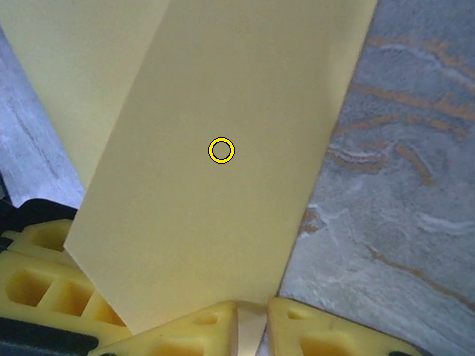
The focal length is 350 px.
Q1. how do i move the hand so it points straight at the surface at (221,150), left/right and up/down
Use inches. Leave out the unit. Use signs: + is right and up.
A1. [-0.3, +1.8]

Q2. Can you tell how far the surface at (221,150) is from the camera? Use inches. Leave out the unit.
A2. 3.1

